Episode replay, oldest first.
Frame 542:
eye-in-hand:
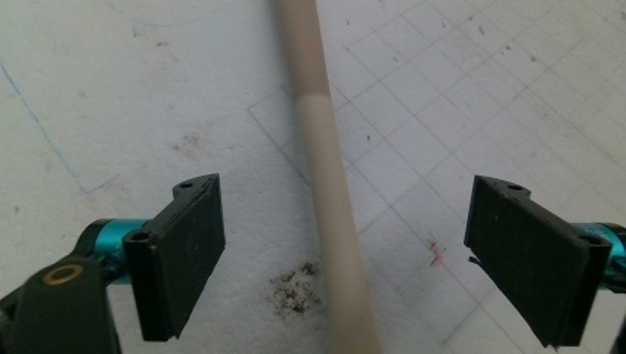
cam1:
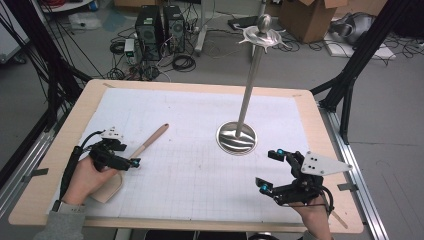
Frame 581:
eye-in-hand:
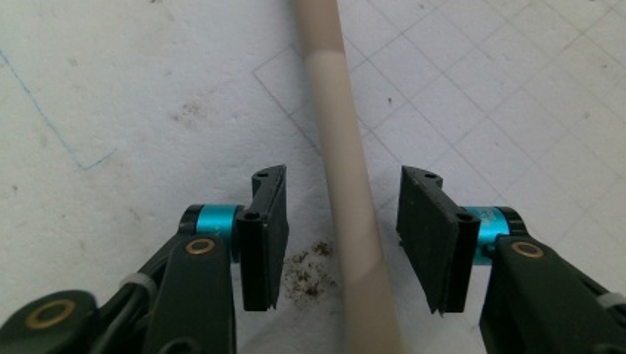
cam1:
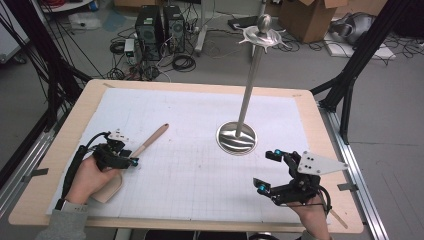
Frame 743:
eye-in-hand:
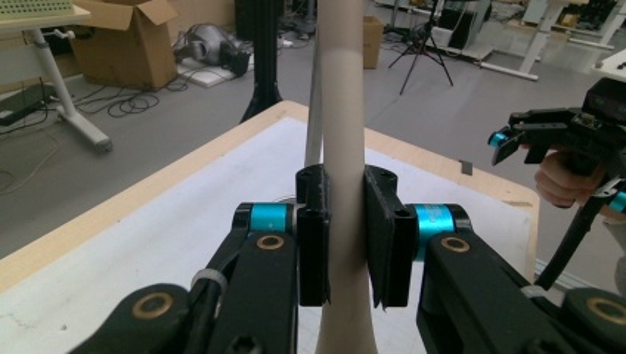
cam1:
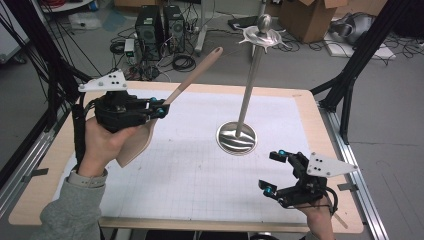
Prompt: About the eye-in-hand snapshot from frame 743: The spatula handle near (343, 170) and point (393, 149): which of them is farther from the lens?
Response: Point (393, 149), by depth.

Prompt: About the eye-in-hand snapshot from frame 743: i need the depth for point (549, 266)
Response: The camera is 42.2 cm from point (549, 266).

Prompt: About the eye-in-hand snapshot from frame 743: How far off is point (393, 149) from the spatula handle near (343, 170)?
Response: approx 59.9 cm

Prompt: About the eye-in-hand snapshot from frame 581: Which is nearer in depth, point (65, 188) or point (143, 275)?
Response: Going with point (143, 275).

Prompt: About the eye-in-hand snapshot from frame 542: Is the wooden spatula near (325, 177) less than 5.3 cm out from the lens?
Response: no

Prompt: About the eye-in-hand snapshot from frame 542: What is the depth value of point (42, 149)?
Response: Roughly 12.7 cm from the viewpoint.

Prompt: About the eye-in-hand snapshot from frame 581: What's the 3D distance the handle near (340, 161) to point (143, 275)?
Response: roughly 7.1 cm

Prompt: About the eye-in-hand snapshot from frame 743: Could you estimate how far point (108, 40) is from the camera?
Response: Its depth is about 194.4 cm.

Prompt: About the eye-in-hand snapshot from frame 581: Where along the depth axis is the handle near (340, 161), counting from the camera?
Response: Roughly 11.4 cm.

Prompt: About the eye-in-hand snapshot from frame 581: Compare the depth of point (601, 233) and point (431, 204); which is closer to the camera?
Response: Point (431, 204).

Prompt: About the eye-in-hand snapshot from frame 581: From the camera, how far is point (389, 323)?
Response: I'd say 9.7 cm.

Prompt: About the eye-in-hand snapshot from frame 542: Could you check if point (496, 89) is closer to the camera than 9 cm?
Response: no

